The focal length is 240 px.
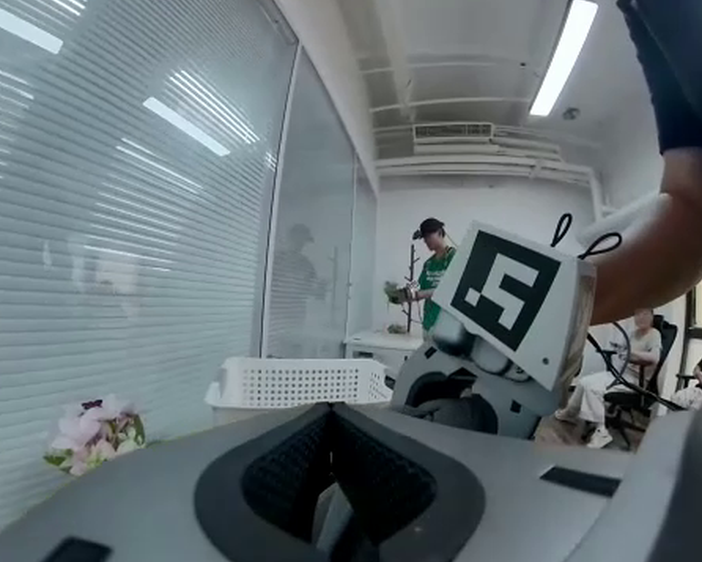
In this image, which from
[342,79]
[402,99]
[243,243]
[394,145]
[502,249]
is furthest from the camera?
[394,145]

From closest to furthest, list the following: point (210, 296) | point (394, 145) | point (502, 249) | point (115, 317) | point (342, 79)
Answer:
1. point (502, 249)
2. point (115, 317)
3. point (210, 296)
4. point (342, 79)
5. point (394, 145)

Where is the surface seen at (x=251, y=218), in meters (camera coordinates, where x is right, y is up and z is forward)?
(-0.338, 0.218, 0.753)

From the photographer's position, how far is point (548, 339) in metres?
0.098

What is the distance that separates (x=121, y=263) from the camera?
1.168ft

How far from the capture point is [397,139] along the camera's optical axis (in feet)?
8.885

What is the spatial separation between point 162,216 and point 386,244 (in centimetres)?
259.0

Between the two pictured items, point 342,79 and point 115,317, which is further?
point 342,79

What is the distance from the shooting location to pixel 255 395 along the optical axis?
0.476m

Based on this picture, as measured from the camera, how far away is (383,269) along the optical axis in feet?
9.300

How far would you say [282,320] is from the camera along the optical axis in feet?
3.118

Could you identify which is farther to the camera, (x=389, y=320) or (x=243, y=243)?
(x=389, y=320)

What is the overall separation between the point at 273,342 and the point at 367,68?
2536mm

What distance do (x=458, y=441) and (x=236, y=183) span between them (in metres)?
0.811

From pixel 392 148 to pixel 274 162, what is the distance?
7.766 feet

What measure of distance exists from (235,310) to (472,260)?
2.385ft

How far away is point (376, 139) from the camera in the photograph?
2636 millimetres

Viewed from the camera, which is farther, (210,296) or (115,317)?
(210,296)

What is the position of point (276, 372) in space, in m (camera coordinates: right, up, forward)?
(-0.170, -0.211, 0.507)

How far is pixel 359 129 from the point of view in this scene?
1.936 m

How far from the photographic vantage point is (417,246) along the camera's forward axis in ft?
9.136

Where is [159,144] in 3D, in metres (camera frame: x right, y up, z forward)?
(-0.432, 0.323, 0.404)

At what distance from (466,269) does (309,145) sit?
120.9 cm
